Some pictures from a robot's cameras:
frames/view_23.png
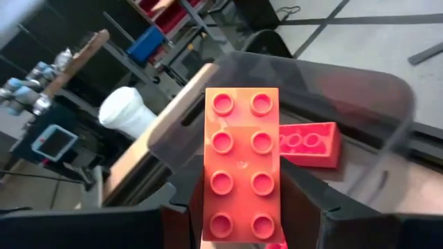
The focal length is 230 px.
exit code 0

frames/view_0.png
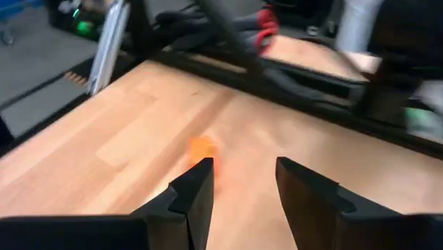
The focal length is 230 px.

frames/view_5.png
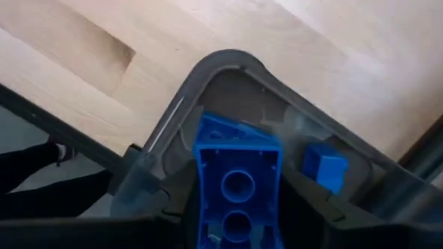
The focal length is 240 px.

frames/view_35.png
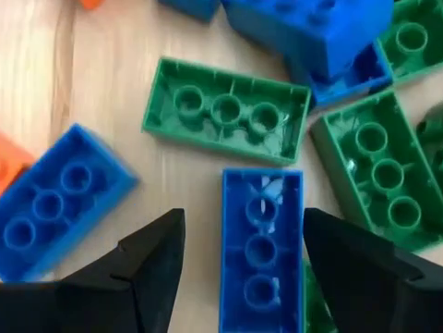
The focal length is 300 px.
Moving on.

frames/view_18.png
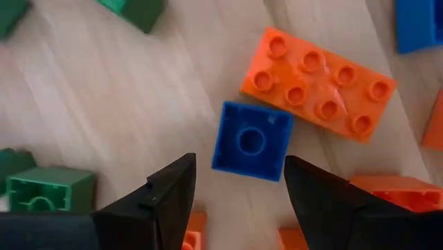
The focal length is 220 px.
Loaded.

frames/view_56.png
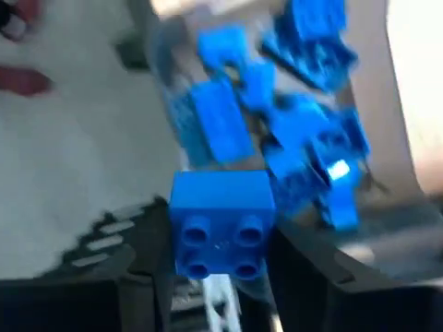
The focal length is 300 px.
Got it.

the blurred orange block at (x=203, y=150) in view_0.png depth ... 0.24 metres
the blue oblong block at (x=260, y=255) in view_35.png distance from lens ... 0.12 metres
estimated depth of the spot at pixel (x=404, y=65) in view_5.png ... 0.20 metres
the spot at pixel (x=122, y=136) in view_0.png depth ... 0.29 metres
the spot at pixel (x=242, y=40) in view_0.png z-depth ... 0.30 metres
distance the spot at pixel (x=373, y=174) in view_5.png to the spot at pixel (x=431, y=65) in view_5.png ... 0.10 metres
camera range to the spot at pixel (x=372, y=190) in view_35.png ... 0.12 metres
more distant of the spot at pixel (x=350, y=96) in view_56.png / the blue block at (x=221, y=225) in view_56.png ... the spot at pixel (x=350, y=96) in view_56.png
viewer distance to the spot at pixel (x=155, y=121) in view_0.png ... 0.31 metres
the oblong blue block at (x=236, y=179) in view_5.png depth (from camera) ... 0.09 metres
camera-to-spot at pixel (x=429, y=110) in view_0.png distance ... 0.26 metres
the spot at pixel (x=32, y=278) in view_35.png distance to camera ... 0.12 metres
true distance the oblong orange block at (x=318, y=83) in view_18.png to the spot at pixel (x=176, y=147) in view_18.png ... 0.08 metres
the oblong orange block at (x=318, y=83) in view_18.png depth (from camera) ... 0.10 metres
